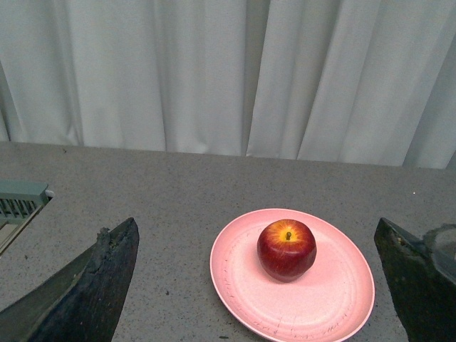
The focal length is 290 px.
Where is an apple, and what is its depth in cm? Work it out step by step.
Position in the image: (286, 245)
Edge pixels: (270, 223), (303, 273)
Span in pixels = sqrt((303 - 270)^2 + (273 - 223)^2) = 60 px
Real span: about 7.8 cm
Depth = focal length * real span / span in pixels = 290 * 7.8 / 60 = 37.7 cm
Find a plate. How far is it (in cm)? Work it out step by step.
Position in the image: (323, 306)
Edge pixels: (211, 275), (371, 275)
Span in pixels = 371 - 211 = 160 px
Real span: about 22.2 cm
Depth = focal length * real span / span in pixels = 290 * 22.2 / 160 = 40.2 cm
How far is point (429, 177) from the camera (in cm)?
68.2
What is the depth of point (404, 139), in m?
0.671
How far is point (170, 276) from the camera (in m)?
0.407
